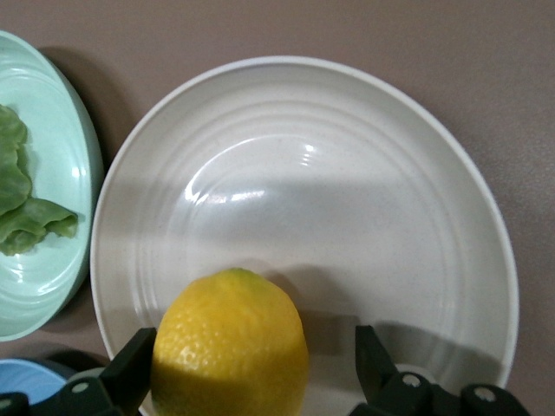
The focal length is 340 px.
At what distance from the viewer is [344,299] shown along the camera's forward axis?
0.517ft

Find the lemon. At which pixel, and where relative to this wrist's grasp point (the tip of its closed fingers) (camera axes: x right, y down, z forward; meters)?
(231,347), offset (-0.006, -0.011, -0.045)

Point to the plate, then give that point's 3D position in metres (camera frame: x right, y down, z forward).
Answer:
(347,217), at (0.031, 0.004, 0.154)

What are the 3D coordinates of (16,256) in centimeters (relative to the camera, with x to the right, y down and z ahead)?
(-19.6, 3.5, 24.7)

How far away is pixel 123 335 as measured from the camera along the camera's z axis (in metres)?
0.19

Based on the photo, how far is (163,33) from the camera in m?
0.19

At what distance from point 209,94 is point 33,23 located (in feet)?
0.56

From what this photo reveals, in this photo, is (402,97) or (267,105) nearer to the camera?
(402,97)

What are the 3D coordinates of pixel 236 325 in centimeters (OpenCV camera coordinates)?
(-1.6, 4.3, 12.3)

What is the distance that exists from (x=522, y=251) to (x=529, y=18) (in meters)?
0.09

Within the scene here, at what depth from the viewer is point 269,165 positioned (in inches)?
6.57

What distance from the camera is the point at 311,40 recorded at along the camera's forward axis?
0.16 meters

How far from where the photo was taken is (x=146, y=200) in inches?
7.38

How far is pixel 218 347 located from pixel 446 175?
107 mm

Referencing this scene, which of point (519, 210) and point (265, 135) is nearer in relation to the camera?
point (519, 210)

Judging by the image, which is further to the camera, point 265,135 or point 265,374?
point 265,135

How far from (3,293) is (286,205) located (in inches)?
9.44

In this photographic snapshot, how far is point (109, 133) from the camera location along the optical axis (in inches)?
8.24

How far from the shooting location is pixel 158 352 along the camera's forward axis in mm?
126
